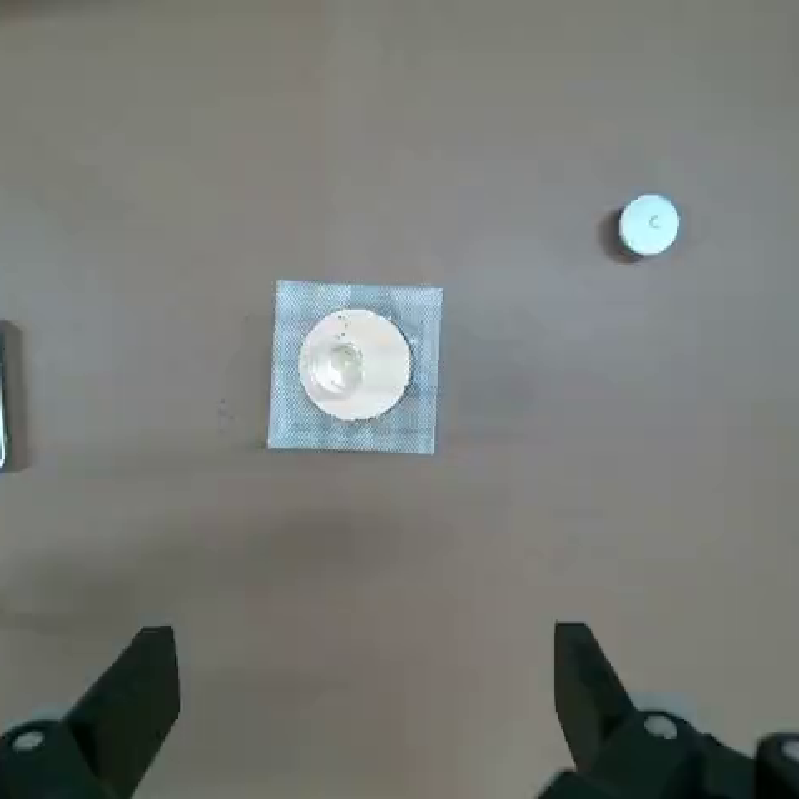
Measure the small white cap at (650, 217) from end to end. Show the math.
Real size ≈ 5.2 cm
Endpoints: (650, 195), (650, 255)
Size in pixels = 255 − 195 = 60 px
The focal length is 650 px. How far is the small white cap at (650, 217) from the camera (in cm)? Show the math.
Distance = focal length × real size / size in pixels = 650 × 5.2 / 60 = 56.3 cm
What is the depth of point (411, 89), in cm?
58.8
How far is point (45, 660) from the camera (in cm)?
63.3
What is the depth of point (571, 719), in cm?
12.7
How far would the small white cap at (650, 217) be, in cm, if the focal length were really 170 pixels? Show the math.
Distance = focal length × real size / size in pixels = 170 × 5.2 / 60 = 14.7 cm
